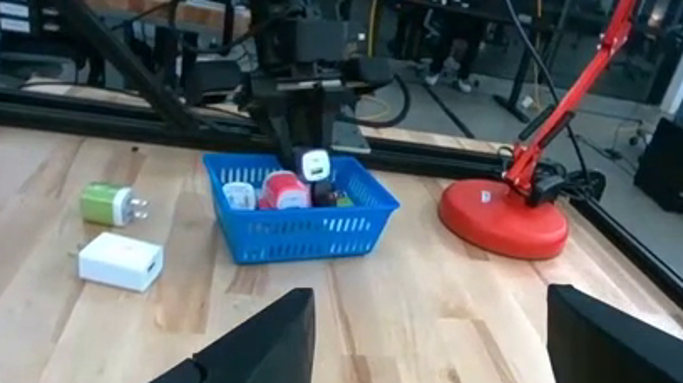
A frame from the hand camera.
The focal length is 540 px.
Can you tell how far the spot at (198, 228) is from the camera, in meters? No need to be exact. 0.50 m
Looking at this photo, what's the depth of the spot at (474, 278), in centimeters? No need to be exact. 50 cm
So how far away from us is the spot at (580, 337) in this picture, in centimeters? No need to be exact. 9 cm
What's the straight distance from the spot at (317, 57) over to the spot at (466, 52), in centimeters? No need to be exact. 438 cm
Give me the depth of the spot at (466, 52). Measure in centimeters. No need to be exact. 457 cm
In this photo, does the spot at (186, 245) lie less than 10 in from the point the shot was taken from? no
